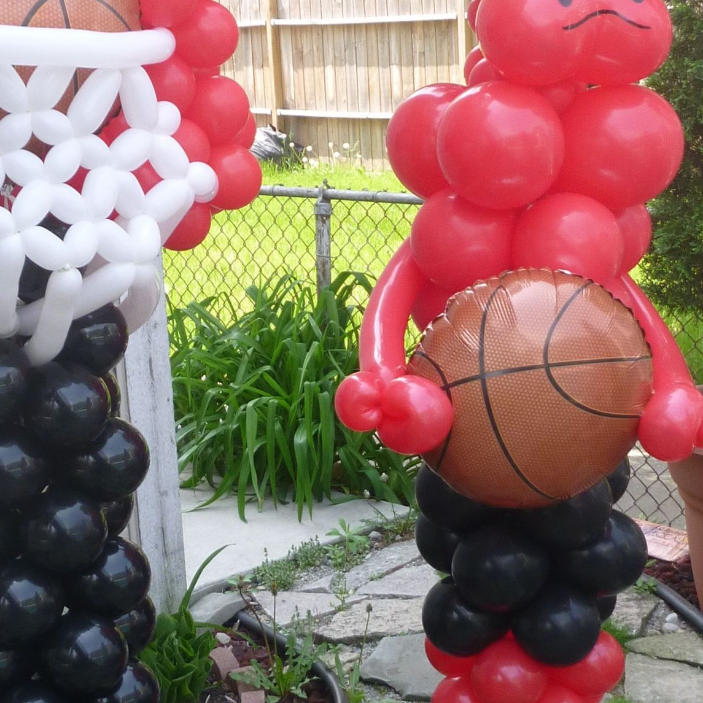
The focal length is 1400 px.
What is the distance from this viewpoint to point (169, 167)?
7.14ft

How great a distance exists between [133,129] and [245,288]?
4789 millimetres

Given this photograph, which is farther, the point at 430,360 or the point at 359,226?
the point at 359,226

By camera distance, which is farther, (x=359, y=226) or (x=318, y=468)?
(x=359, y=226)

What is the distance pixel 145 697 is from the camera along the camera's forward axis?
227cm

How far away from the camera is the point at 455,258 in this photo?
96.6 inches

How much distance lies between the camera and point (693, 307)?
159 inches

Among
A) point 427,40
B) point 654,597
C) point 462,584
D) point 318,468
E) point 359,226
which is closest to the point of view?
point 462,584

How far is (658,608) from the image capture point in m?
4.15

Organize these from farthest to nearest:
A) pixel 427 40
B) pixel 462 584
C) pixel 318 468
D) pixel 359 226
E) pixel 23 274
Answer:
pixel 427 40, pixel 359 226, pixel 318 468, pixel 462 584, pixel 23 274

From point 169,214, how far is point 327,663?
201cm

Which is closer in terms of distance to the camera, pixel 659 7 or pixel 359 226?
pixel 659 7

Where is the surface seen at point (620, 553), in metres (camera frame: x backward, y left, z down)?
(-2.61, -0.50, 0.38)

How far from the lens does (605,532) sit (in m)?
2.61

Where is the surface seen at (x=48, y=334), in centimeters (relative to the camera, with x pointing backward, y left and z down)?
(-211, 45, -2)

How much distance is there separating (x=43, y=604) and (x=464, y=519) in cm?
81

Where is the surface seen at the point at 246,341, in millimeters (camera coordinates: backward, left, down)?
(-5515, 410, -39)

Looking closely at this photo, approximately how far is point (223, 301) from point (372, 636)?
2.83 meters

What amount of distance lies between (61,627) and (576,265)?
1033 mm

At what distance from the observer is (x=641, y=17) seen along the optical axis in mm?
2343

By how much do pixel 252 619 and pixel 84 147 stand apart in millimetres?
2271

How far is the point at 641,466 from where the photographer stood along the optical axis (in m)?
5.85

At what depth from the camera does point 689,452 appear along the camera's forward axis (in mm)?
2311
